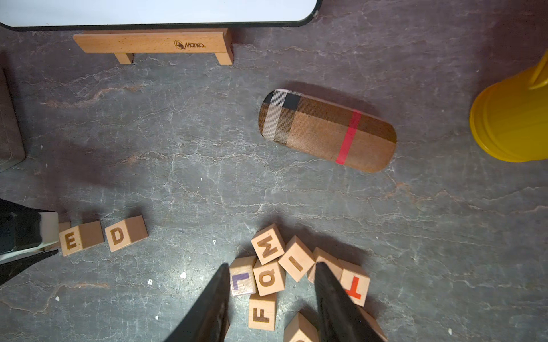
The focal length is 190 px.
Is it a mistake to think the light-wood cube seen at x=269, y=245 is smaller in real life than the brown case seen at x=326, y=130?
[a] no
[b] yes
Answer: a
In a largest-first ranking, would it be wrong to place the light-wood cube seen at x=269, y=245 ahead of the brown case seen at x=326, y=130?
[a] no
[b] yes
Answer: b
